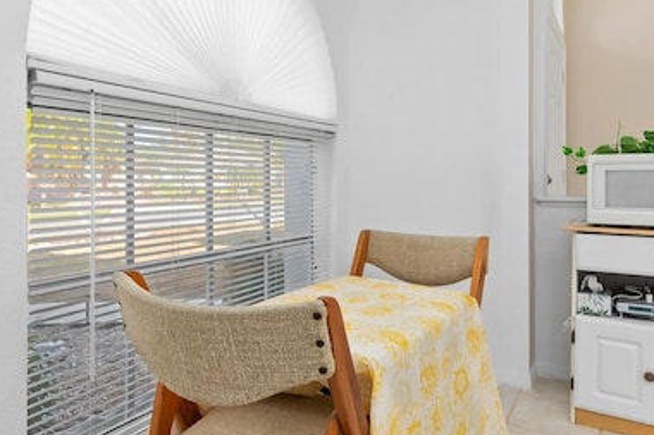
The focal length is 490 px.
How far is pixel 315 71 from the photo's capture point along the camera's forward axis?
2395mm

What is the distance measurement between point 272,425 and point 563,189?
10.3 feet

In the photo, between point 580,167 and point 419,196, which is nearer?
point 580,167

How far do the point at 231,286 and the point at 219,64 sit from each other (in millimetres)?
801

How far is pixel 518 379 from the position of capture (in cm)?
243

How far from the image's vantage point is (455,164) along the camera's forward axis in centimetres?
252

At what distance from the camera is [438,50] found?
2.57 m

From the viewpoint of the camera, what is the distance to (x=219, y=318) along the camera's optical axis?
33.3 inches

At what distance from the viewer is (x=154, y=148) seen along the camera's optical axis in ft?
5.33

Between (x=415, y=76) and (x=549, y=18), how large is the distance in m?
0.97

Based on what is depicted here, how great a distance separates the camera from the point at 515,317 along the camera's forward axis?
243 centimetres

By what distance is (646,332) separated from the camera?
1800 millimetres

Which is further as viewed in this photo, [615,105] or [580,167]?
[615,105]

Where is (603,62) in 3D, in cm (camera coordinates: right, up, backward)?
(218, 122, -367)

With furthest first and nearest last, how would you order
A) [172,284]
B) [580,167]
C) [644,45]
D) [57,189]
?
[644,45]
[580,167]
[172,284]
[57,189]

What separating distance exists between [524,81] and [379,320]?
5.65 feet

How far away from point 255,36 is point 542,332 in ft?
6.87

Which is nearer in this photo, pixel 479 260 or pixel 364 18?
pixel 479 260

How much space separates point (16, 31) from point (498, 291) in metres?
2.15

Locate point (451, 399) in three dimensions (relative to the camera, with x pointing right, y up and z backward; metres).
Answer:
(0.35, -0.52, -1.30)

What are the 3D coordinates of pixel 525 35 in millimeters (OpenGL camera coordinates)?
(1014, 917, -2433)

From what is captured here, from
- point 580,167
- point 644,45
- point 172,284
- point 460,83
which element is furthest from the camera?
point 644,45

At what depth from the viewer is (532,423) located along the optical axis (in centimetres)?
205
